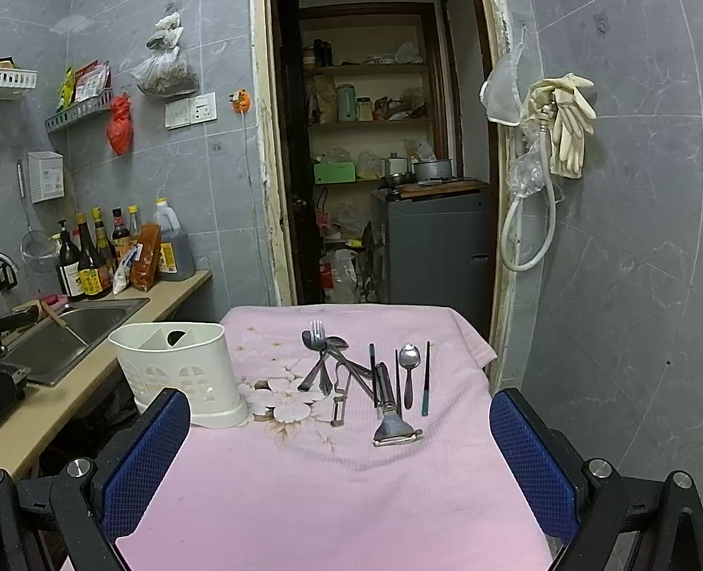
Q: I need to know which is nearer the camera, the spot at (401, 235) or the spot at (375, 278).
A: spot at (401, 235)
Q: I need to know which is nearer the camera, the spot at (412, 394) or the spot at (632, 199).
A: spot at (412, 394)
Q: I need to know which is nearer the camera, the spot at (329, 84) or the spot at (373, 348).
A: spot at (373, 348)
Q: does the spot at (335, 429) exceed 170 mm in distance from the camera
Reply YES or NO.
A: YES
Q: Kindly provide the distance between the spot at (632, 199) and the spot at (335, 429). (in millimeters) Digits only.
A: 715
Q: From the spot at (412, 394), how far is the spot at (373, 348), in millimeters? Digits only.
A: 136
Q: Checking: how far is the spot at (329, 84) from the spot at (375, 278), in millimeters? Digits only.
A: 1269
